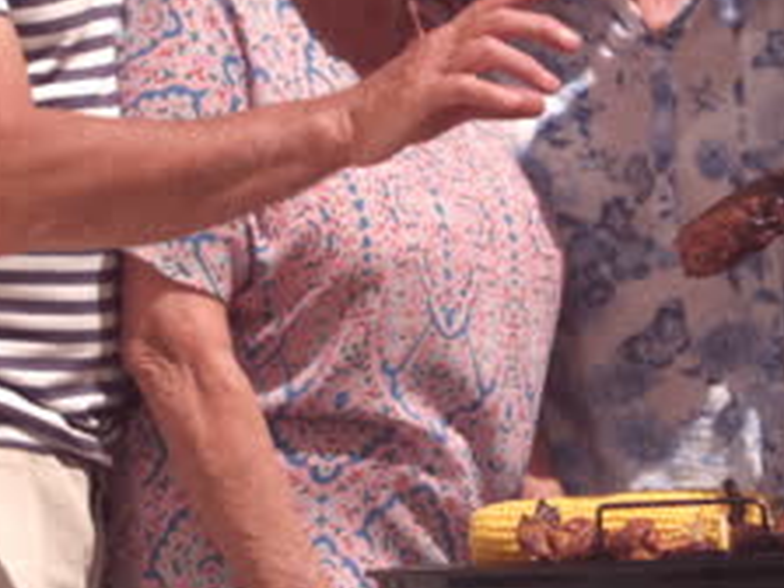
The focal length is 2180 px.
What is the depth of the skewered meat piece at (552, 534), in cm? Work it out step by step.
Endpoints: (517, 530), (597, 530)
Physical size ~ 10.3 cm
Size in pixels = 597 - 517 = 80 px
Depth = focal length * physical size / size in pixels = 2180 * 10.3 / 80 = 280.7 cm
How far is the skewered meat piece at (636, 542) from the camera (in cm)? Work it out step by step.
Endpoints: (602, 540), (660, 540)
Physical size ~ 7.1 cm
Size in pixels = 660 - 602 = 58 px
Depth = focal length * physical size / size in pixels = 2180 * 7.1 / 58 = 266.9 cm
